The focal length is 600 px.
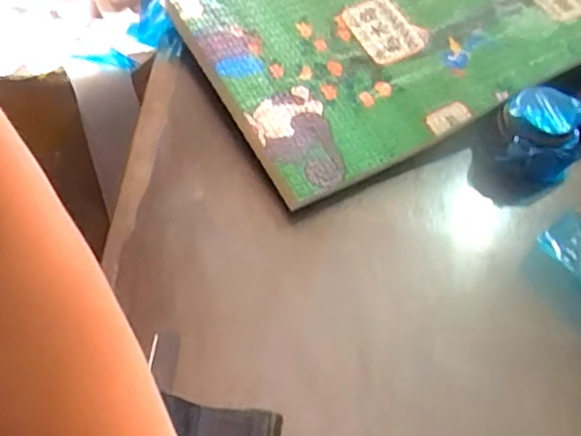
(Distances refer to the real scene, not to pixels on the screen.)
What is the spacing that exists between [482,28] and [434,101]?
0.315 ft

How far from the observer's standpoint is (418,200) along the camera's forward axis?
47.3 cm

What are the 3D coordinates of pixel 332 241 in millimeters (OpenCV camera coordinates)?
(31, 17, 456)

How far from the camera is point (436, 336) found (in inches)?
16.56

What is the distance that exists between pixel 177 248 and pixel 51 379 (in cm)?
18.9

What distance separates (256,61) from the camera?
0.512 metres

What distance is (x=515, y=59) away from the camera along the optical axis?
51.2 cm

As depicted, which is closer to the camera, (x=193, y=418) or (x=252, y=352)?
(x=193, y=418)

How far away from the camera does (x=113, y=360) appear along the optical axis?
0.264 meters

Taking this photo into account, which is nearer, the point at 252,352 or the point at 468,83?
the point at 252,352

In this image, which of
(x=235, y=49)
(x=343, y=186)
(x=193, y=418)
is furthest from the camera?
(x=235, y=49)

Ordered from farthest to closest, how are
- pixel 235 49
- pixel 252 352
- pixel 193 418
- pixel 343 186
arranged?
pixel 235 49, pixel 343 186, pixel 252 352, pixel 193 418

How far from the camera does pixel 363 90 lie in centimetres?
50.8

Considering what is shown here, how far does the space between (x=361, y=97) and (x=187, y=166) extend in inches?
6.19

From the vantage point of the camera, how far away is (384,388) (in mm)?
403

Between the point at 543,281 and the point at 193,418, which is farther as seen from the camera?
the point at 543,281

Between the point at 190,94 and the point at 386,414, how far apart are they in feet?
0.997

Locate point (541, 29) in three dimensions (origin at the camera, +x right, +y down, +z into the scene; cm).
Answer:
(22.6, -16.9, 53.2)

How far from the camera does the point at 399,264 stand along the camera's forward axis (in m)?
0.446

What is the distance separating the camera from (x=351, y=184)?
0.473 m

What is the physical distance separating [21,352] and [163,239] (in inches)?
7.57

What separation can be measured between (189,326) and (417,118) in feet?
0.805

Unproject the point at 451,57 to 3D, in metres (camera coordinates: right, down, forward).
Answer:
(0.141, -0.141, 0.520)
